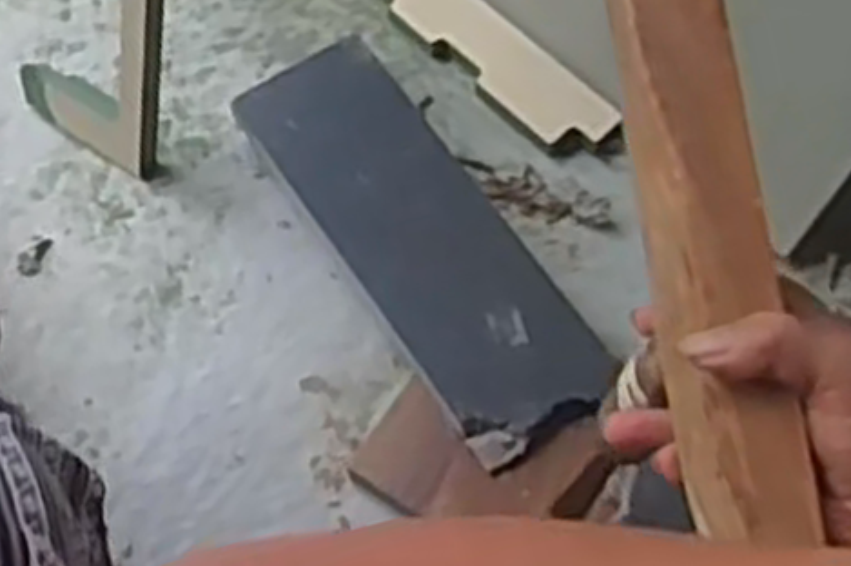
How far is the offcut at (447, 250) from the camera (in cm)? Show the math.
Edges: (295, 62), (553, 416)
Real size ~ 25.9 cm
Size in pixels = sqrt((553 - 295)**2 + (416 - 62)**2) = 438 px
Focal length ~ 1410 px
Depth = focal length * real size / size in pixels = 1410 * 25.9 / 438 = 83.4 cm
